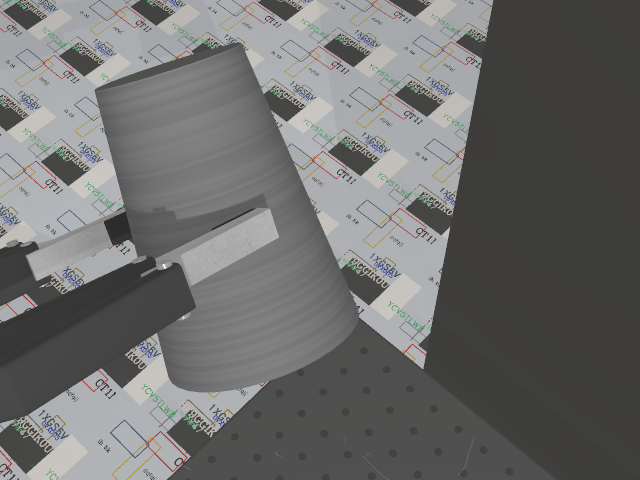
spatial distance the spot at pixel (317, 348) to the cup at (204, 177) = 7 centimeters
estimated depth of the cup at (204, 177) = 31 centimeters
the spot at pixel (54, 287) ↔ the spot at pixel (262, 393) distance = 120 centimeters
